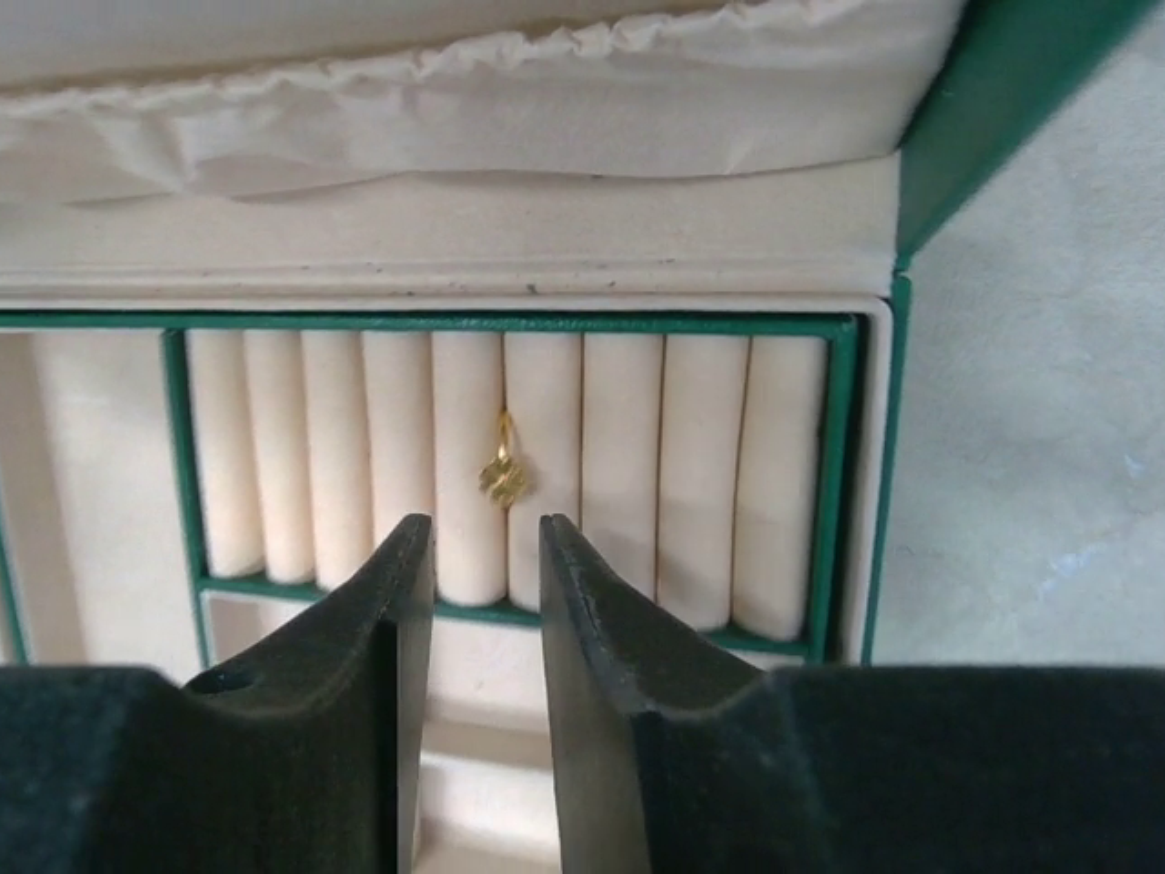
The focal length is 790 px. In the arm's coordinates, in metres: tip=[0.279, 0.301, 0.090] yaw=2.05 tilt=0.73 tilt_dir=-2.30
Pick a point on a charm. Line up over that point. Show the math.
Charm: pixel (503, 477)
Spot straight below the gripper: (517, 499)
Gap right in the picture ≈ -0.003 m
Gap up in the picture ≈ 0.004 m
Picture right, in the arm's axes = (cos(yaw), sin(yaw)) = (cos(2.05), sin(2.05)) = (-0.461, 0.887)
Picture up, in the arm's axes = (-sin(yaw), cos(yaw)) = (-0.887, -0.461)
Move = gap right · picture right + gap up · picture up = -0.003 · (-0.461, 0.887) + 0.004 · (-0.887, -0.461) = (-0.002, -0.005) m
Target = tip + move = (0.279, 0.301) + (-0.002, -0.005) = (0.277, 0.296) m
Length of the move = √((-0.002)² + (-0.005)²) = 0.005 m
Lined up before the move (within 0.02 m)? 0.005 < 0.02, so yes
